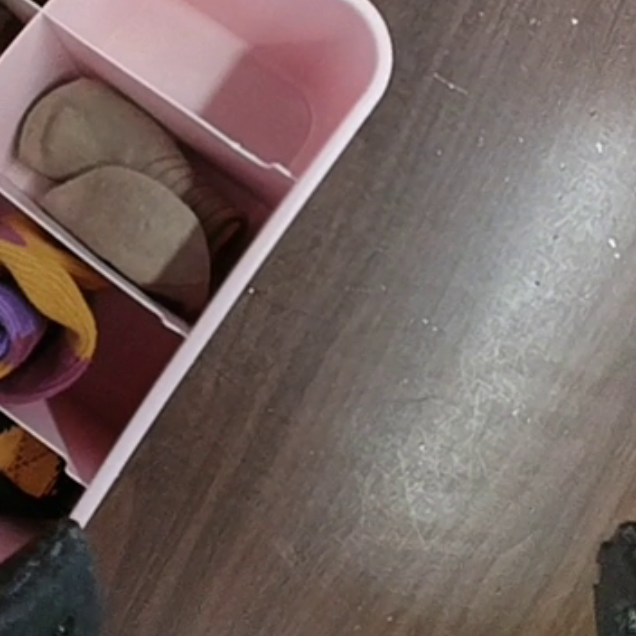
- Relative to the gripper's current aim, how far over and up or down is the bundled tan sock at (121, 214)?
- left 81 millimeters; up 13 millimeters
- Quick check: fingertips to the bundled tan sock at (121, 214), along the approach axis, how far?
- around 131 millimeters
